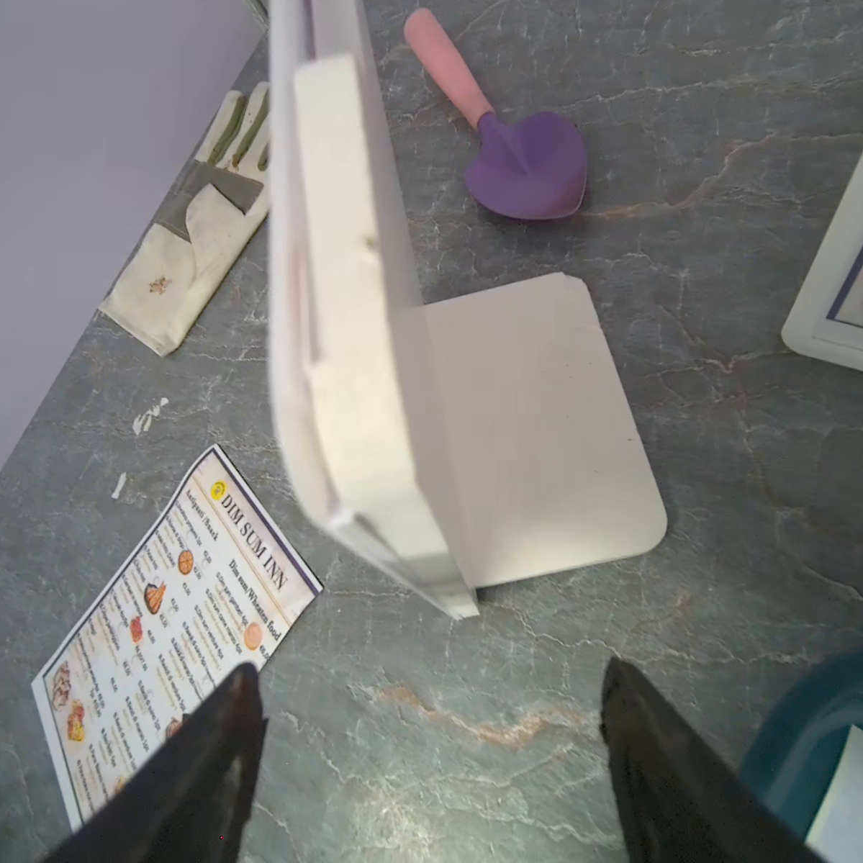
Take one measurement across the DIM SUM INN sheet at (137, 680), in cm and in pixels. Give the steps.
True size ≈ 20.7 cm
Opposite edges: (59, 781), (267, 515)
Size in pixels = √((267 - 59)² + (781 - 515)²) = 338 px
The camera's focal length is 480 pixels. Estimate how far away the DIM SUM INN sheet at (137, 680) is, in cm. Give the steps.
Depth = focal length · true size / size in pixels = 480 · 20.7 / 338 = 29.4 cm
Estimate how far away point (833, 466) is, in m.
0.202
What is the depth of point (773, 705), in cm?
18.6
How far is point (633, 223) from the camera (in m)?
0.274
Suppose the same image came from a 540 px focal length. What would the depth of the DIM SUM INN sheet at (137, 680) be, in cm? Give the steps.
Depth = focal length · true size / size in pixels = 540 · 20.7 / 338 = 33.1 cm
